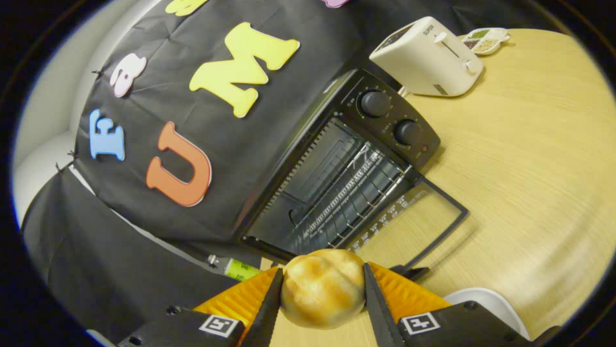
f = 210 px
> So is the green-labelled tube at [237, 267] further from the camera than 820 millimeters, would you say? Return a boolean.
false
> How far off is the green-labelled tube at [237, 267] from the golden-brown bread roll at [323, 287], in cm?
46.8 centimeters
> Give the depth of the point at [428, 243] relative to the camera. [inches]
8.7 inches
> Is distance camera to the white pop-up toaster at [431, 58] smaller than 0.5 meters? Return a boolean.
true
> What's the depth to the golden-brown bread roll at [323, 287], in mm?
110 millimeters
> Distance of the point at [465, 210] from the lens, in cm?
19.4 centimeters
